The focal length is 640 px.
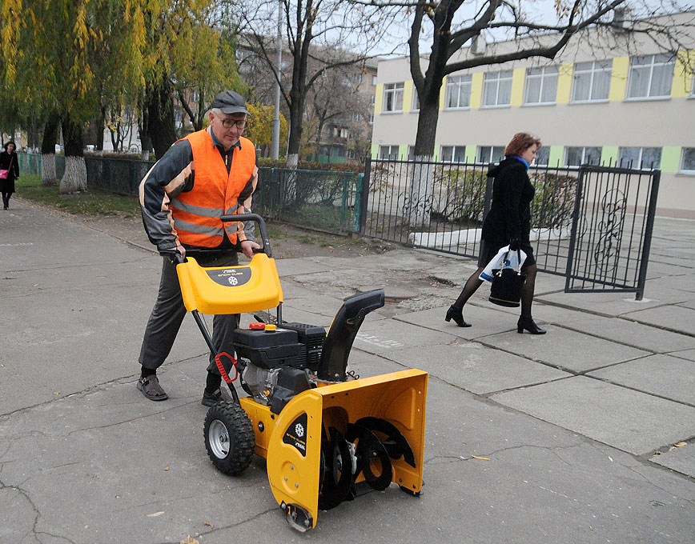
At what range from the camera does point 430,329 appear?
254 inches

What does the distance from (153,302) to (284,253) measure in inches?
161

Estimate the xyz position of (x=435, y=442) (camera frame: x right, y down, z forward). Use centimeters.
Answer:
(53, 102, 385)

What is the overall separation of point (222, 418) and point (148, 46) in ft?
32.6

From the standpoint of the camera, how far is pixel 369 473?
3113 mm

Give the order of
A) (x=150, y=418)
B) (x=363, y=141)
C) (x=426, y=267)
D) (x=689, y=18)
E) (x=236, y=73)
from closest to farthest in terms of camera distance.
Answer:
(x=150, y=418)
(x=426, y=267)
(x=236, y=73)
(x=689, y=18)
(x=363, y=141)

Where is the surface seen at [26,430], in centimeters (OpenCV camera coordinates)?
(-188, 93, 377)

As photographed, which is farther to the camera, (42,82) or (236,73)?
(236,73)

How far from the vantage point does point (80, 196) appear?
814 inches

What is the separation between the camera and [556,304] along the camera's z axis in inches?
306

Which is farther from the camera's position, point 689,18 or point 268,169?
point 689,18

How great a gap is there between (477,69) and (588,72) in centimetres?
601

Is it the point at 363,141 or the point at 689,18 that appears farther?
the point at 363,141

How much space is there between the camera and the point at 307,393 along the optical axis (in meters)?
2.78

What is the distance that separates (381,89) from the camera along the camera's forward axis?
39.5 meters

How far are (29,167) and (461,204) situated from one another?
35.3 meters

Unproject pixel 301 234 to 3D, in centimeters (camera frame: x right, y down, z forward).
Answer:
(-94, -78, 1312)

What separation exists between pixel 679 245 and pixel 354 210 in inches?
310

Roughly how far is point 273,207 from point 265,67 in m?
13.9

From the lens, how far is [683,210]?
25.9 meters

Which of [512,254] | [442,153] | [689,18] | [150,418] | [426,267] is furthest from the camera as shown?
[442,153]

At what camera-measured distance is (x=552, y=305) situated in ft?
25.5

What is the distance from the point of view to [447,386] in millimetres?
4820
